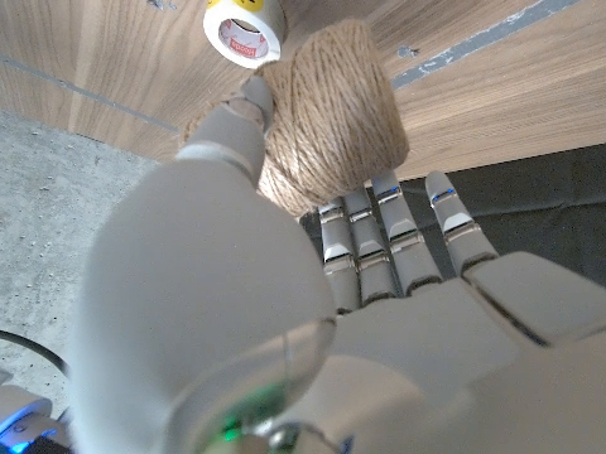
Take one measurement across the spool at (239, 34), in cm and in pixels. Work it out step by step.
Actual size ≈ 7.0 cm
Opposite edges: (206, 34), (284, 34)
Apparent size = 284 − 206 = 78 px
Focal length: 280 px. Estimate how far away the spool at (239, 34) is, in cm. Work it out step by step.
Depth = focal length × actual size / apparent size = 280 × 7.0 / 78 = 25.1 cm
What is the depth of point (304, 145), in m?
0.116
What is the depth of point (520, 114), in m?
0.349
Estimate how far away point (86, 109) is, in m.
0.474
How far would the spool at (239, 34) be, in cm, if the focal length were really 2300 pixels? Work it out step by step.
Depth = focal length × actual size / apparent size = 2300 × 7.0 / 78 = 206.4 cm
